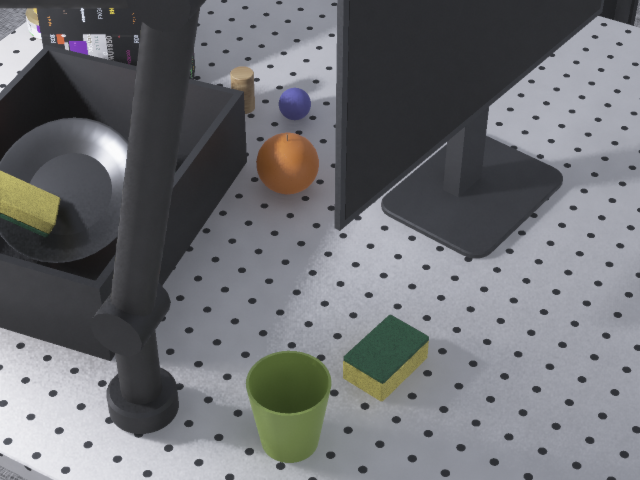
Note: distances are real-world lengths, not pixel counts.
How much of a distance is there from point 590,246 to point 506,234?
0.358 feet

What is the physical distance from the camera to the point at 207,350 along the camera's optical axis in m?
1.536

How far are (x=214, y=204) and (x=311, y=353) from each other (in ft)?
0.954

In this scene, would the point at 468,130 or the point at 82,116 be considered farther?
the point at 82,116

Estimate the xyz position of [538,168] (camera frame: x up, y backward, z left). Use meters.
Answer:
(0.098, -1.772, -0.300)

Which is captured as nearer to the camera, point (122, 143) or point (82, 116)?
point (122, 143)

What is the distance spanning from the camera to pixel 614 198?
174.2 centimetres

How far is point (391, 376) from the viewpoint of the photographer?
1.466 meters

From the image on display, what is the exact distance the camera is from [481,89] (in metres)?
1.613

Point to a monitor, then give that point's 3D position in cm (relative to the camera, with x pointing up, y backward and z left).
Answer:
[436,98], at (16.7, -152.5, -13.7)

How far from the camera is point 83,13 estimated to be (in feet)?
6.011

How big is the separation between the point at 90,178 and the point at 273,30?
0.514 m

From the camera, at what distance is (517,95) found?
1914mm

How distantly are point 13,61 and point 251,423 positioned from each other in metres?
0.809

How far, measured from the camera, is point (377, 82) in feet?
4.583

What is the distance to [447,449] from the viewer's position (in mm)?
1428

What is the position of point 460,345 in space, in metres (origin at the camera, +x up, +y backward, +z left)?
(-0.126, -1.543, -0.168)

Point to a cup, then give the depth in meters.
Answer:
[289,393], 1.436 meters

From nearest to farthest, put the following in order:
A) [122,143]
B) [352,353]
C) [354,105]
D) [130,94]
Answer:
[354,105]
[352,353]
[122,143]
[130,94]
